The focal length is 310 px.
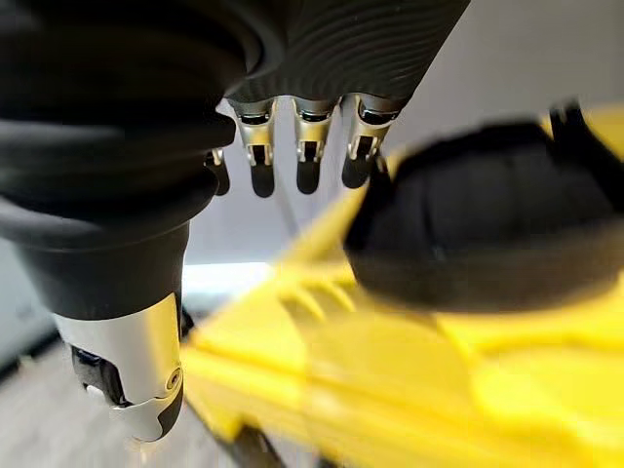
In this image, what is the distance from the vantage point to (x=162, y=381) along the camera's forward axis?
0.08 meters

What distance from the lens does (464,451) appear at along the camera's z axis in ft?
0.38

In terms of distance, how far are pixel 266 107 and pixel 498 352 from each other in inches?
6.06

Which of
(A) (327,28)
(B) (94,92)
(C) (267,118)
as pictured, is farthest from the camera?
(C) (267,118)

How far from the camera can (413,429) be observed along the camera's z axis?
0.421 feet

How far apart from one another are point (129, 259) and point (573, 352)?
18.1cm

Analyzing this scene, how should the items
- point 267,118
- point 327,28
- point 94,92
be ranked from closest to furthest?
point 94,92 → point 327,28 → point 267,118

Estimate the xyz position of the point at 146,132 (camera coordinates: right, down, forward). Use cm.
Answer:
(-2.3, -1.8, 4.7)

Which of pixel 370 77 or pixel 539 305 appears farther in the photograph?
pixel 539 305

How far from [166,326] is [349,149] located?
4.61 inches

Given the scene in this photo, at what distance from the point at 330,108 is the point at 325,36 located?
64mm

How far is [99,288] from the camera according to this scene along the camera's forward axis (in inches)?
2.41

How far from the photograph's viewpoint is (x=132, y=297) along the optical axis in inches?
2.59

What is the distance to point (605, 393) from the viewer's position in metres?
0.12

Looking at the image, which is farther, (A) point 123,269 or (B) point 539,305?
(B) point 539,305

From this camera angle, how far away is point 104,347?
0.231 feet

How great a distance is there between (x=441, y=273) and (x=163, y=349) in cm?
14.9

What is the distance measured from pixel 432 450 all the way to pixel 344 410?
38 mm

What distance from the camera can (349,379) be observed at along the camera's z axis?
0.15 m

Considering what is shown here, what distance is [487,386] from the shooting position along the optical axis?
0.13 metres

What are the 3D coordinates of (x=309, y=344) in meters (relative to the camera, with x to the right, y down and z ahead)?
(0.007, 0.056, 0.181)

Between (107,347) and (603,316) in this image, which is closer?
(107,347)

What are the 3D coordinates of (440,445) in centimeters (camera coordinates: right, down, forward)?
(5.6, 7.7, 12.1)
